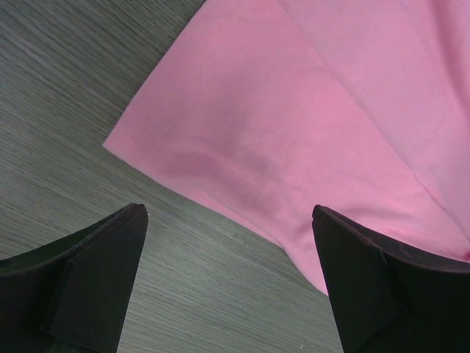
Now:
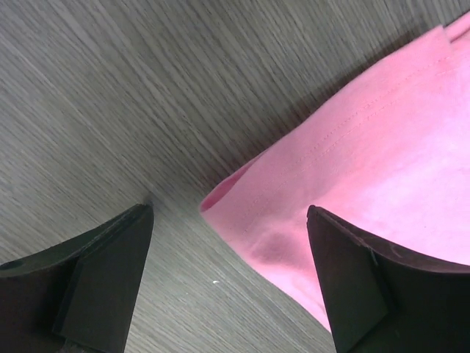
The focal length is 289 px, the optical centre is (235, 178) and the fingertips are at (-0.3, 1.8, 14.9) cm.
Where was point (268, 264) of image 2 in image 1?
[174, 177]
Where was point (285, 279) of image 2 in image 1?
[194, 188]
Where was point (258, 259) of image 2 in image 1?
[165, 175]
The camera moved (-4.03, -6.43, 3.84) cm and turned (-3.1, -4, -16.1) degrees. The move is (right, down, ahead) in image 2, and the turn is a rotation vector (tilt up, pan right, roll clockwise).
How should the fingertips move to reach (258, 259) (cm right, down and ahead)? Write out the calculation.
Same point in image 1: (165, 175)
Lens distortion: small
With the camera's turn undone = (165, 175) rotated by (3.1, 4, 16.1) degrees = (191, 143)
Shift in y = 143 - 259 = -116 px
Pixels from centre = 143 - 178 = -35 px
Depth = (focal length * move down - pixels from centre * move ahead) / shift = (289 * (-6.43) - (-35) * 3.84) / (-116) = (-1858.27 - (-134.4)) / (-116) = -1723.87 / (-116) = 14.9 cm
Right of the camera = (x - centre x) * depth / focal length = (258 - 235) * 14.9 / 289 = 1.2 cm
Down from the camera = (y - centre y) * depth / focal length = (259 - 178) * 14.9 / 289 = 4.2 cm
From the fingertips = (right, down, depth) - fingertips = (1.2, 4.2, 14.9) - (-0.3, 1.8, 14.9) = (1.5, 2.4, 0.0) cm
Between the fingers? maybe
